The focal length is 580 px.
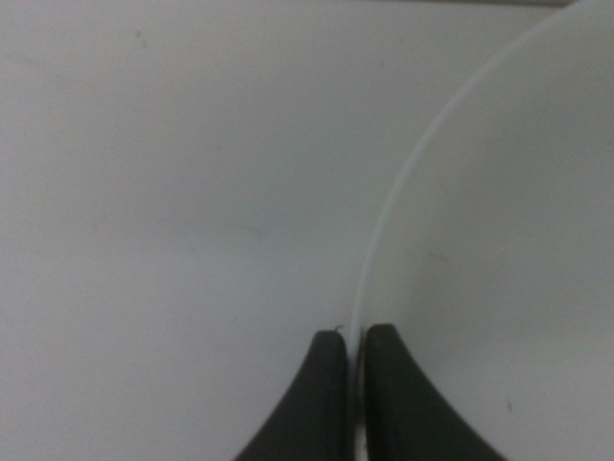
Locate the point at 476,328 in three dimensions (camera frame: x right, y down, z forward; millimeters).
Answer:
(44, 25, 148)

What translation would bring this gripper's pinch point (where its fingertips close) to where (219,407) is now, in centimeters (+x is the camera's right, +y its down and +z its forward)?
(-3.1, 1.1, 2.0)

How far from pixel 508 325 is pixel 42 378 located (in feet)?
0.37

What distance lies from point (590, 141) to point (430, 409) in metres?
0.10

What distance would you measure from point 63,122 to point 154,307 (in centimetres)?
4.9

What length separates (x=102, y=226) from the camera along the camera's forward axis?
5.49 inches

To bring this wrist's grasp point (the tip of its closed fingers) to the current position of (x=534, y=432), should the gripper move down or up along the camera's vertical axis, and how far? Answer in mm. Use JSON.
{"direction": "down", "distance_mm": 21}

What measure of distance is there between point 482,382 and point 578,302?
3.4cm

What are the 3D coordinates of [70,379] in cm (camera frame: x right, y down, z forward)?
(-5.4, 3.4, 13.6)

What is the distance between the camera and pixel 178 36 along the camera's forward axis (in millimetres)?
144

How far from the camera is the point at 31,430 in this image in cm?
13.5

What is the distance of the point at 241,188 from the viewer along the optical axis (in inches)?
5.63

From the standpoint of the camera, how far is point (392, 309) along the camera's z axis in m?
0.15

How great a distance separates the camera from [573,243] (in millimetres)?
151

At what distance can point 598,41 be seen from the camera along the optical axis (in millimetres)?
152

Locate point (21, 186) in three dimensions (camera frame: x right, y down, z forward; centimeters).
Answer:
(-6.6, -1.0, 13.9)

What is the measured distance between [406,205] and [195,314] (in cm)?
5.9

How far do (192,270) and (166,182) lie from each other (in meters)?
0.02

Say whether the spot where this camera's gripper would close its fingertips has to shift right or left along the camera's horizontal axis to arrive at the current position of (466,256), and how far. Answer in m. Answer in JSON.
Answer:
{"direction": "right", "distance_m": 0.031}

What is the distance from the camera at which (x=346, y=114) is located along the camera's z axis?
0.481ft

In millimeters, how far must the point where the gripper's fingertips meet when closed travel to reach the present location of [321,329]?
25

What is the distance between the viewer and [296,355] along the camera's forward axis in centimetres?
14.1
